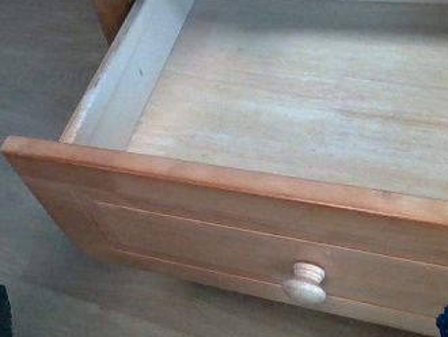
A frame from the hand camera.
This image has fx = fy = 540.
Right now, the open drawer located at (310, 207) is 175mm from the gripper tips.
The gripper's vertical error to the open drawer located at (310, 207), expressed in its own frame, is 73mm down.
